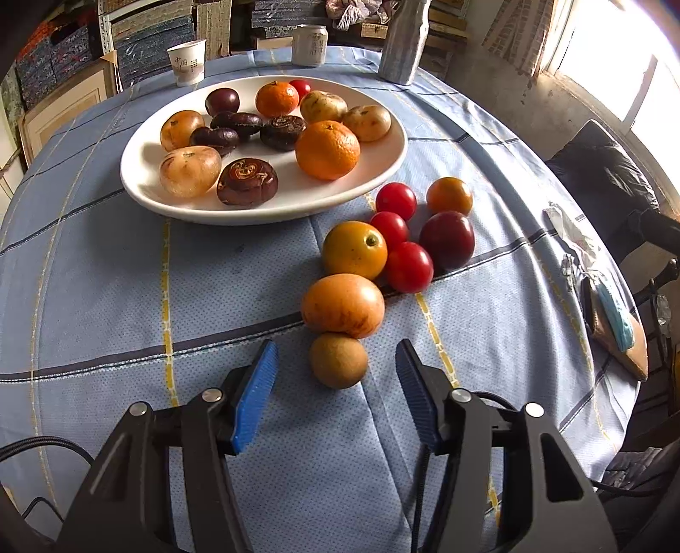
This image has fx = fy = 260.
If you measured from the camera, would the surface at 494,307 or the surface at 356,430 be closer?
The surface at 356,430, by the look of it.

Compute the depth of the surface at 343,78 in camera coordinates. (in centimeters)
Somewhere near 34.7 centimeters.

What distance separates the surface at 424,104 from the camera? (in centimeters)
The depth is 32.1 centimeters.

